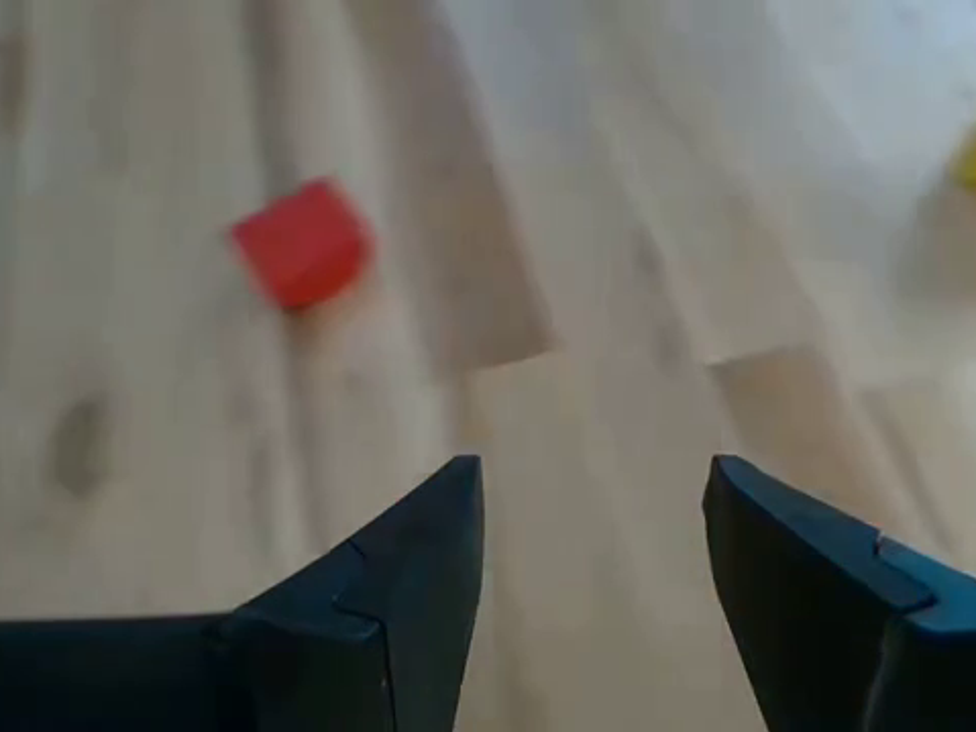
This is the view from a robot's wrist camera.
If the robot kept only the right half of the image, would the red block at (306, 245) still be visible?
No.

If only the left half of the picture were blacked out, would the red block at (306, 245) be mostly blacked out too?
Yes.

